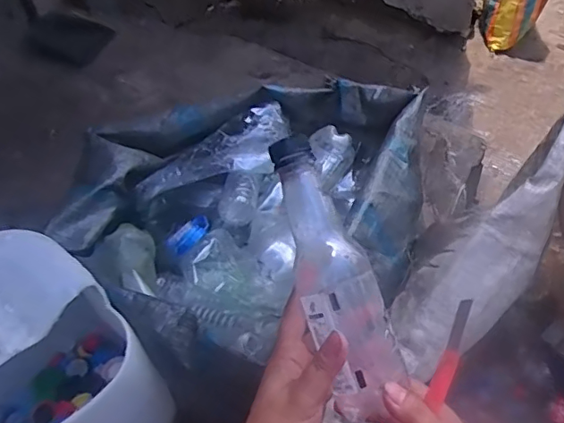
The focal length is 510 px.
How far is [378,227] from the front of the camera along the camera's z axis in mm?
744

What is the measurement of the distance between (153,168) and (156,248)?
145 millimetres

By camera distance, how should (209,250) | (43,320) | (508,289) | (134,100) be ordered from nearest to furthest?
(508,289)
(43,320)
(209,250)
(134,100)

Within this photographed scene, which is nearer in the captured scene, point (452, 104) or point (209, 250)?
point (209, 250)

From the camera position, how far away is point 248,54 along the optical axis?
176.3 cm

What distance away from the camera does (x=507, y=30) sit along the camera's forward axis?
2.180 metres

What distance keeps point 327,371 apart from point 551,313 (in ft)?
2.846

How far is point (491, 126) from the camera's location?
1.886 metres

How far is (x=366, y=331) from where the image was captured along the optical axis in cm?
34.1

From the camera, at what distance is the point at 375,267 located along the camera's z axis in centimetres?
73.7

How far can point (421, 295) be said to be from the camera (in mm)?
623

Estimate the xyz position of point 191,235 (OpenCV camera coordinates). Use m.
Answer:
(-0.141, 0.038, 0.861)

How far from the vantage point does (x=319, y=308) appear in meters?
0.342

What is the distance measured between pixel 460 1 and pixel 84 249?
6.215 feet

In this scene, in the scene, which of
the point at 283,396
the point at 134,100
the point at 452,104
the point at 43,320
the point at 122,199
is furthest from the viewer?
the point at 452,104

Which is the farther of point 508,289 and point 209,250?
point 209,250

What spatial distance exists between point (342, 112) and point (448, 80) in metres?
1.289

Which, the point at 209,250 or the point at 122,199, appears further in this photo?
the point at 122,199

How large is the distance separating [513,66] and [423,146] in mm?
1544

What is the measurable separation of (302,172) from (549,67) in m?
2.205

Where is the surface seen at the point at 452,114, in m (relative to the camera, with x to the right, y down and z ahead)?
(0.677, -0.382, 1.934)

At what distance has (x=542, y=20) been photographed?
7.701 ft

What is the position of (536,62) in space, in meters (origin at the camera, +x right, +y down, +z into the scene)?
(1.150, -0.675, 2.154)
